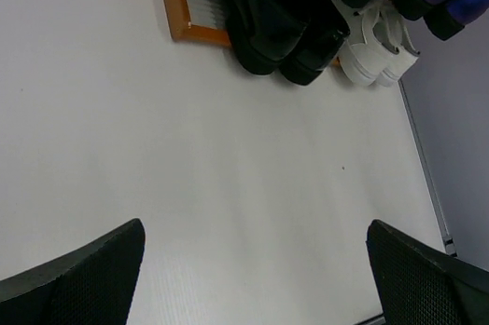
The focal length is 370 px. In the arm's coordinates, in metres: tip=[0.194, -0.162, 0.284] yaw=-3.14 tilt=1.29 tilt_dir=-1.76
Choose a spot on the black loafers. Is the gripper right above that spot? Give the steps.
Black loafers: pixel (277, 25)
Spot straight below the gripper: (103, 283)
Error right in the picture ≈ 0.141 m
Error up in the picture ≈ 0.316 m
Picture right, in the arm's axes = (cos(yaw), sin(yaw)) = (cos(-3.14), sin(-3.14)) = (-1.000, -0.002)
Picture up, in the arm's axes = (-sin(yaw), cos(yaw)) = (0.002, -1.000)
Move = error right * picture right + error up * picture up = 0.141 * (-1.000, -0.002) + 0.316 * (0.002, -1.000) = (-0.140, -0.316) m
Target = tip + move = (0.194, -0.162) + (-0.140, -0.316) = (0.054, -0.478) m
Length of the move = sqrt((-0.140)^2 + (-0.316)^2) = 0.346 m
Lined up (within 0.02 m)? 0.346 >= 0.02, so no
